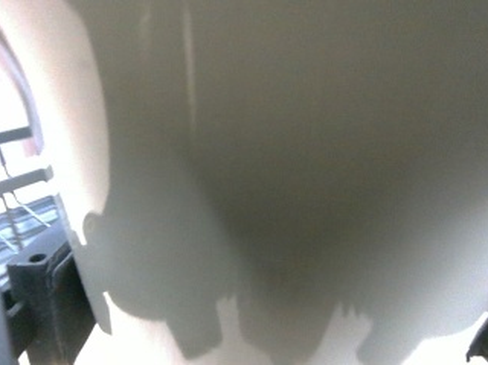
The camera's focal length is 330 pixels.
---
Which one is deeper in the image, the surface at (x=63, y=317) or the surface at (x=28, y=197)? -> The surface at (x=28, y=197) is further away.
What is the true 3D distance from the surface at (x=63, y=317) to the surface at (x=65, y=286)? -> That's roughly 7 millimeters.
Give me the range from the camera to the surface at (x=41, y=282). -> Depth: 64 millimeters.
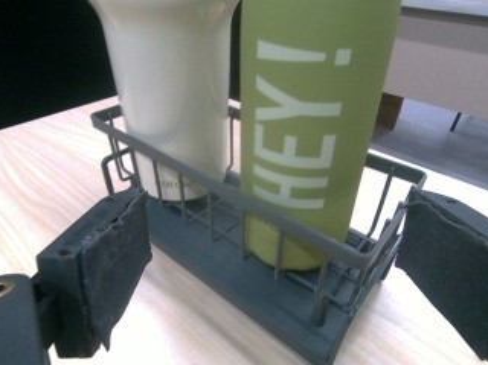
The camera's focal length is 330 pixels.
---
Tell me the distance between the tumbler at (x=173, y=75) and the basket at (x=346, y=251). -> Roughly 143 millimeters.
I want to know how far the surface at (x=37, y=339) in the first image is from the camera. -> 68 millimeters, roughly.
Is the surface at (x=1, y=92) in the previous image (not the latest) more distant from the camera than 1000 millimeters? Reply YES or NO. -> YES
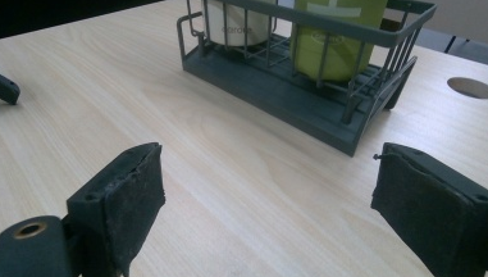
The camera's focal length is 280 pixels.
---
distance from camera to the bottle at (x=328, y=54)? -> I'd estimate 215 millimeters.
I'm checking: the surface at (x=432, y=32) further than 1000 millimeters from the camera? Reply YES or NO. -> YES
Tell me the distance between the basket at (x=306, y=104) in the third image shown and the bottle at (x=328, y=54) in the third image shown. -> That's roughly 57 millimeters.
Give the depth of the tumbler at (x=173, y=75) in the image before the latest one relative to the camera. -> 204 millimeters from the camera.
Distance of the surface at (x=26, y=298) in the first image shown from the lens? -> The surface at (x=26, y=298) in the first image shown sits about 65 millimeters away.
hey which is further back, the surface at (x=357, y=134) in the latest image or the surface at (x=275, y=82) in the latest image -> That would be the surface at (x=275, y=82) in the latest image.
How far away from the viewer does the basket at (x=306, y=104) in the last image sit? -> 261 millimeters, roughly.
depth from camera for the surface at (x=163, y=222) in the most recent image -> Approximately 190 millimeters.
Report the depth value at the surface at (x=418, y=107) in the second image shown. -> The surface at (x=418, y=107) in the second image shown sits about 2287 millimeters away.
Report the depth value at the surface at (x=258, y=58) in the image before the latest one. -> Looks like 144 millimeters.
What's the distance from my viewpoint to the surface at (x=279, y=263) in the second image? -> The depth is 194 millimeters.
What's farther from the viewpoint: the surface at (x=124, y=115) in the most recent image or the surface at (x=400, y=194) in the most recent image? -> Farther: the surface at (x=124, y=115) in the most recent image
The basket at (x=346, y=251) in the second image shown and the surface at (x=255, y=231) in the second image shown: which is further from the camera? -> The surface at (x=255, y=231) in the second image shown is farther.
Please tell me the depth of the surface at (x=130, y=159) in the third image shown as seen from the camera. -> It's roughly 82 millimeters from the lens.
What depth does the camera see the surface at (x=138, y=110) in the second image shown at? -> The camera is 220 millimeters from the surface at (x=138, y=110) in the second image shown.
